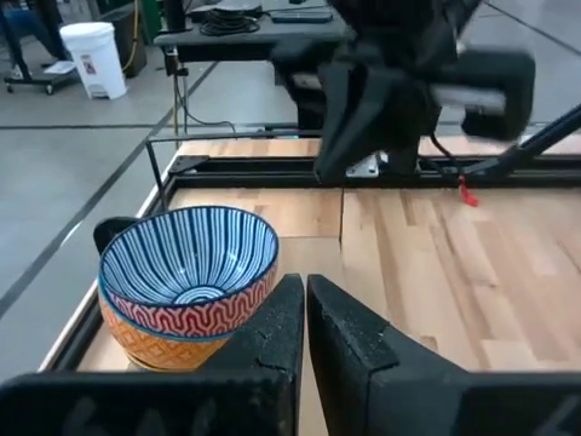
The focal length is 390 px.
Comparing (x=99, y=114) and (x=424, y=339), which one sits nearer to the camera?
(x=424, y=339)

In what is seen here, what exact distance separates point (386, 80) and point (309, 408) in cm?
24.7

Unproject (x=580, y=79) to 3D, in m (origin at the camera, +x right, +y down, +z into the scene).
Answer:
(2.297, -1.101, 3.229)

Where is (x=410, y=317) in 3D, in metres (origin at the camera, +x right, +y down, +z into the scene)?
(0.128, 0.106, 0.423)

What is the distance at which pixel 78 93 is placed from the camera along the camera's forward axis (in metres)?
3.727

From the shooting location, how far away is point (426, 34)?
0.257 m

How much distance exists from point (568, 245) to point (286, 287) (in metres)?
0.538

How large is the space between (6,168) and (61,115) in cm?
91.3

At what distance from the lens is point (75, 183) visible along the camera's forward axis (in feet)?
7.814

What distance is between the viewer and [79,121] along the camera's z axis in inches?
124.49

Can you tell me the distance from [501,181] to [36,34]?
4747 mm

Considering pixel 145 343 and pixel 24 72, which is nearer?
pixel 145 343

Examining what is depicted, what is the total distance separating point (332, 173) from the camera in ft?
0.875

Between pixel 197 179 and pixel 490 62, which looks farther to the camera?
pixel 197 179

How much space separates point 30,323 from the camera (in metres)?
1.493

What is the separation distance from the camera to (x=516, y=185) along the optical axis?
0.611 m

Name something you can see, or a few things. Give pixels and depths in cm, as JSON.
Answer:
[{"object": "white bin", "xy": [102, 61], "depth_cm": 333.8}]

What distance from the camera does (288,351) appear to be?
0.210ft
